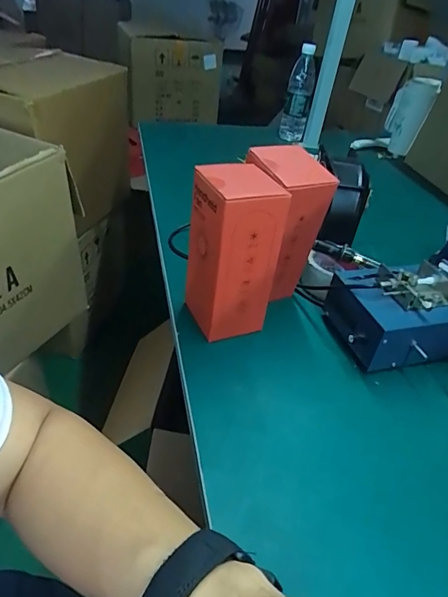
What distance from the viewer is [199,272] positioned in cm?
49.1

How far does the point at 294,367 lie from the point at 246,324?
0.267ft

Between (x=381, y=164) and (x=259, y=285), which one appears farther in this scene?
(x=381, y=164)

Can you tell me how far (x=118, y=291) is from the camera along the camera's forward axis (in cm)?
156.8

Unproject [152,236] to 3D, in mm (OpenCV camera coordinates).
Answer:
(-245, -211, 1436)

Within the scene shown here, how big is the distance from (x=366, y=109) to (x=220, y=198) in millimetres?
1936

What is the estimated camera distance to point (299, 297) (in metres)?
0.60

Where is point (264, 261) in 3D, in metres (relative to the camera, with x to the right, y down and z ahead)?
(0.044, -0.041, 0.463)

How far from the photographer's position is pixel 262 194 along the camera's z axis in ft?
1.35

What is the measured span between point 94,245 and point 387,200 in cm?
88.3

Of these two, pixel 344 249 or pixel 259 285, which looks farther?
pixel 344 249

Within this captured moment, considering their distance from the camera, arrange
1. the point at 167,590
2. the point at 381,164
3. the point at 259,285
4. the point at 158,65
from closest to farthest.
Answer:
the point at 167,590, the point at 259,285, the point at 381,164, the point at 158,65

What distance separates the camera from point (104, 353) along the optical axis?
1639mm

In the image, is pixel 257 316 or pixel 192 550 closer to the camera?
pixel 192 550

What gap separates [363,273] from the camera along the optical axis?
0.53 m

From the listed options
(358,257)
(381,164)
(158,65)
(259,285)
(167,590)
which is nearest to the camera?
(167,590)

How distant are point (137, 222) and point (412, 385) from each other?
113.5 centimetres

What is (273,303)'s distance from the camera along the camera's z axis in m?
0.58

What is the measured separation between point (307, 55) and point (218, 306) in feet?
2.70

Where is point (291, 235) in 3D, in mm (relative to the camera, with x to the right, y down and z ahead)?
(80, -75, 500)

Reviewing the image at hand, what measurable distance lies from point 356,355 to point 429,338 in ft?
0.28

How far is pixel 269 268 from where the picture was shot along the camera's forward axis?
0.47m

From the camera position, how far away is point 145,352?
4.104ft
